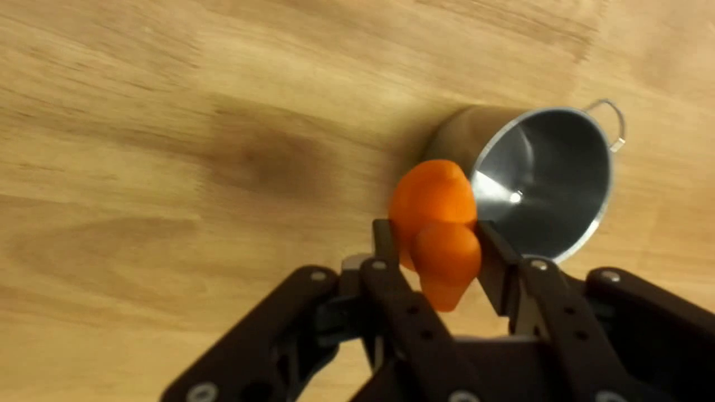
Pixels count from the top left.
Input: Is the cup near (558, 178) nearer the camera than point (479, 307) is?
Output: Yes
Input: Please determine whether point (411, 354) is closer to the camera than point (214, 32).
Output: Yes
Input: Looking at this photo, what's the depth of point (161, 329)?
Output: Maybe 257mm.
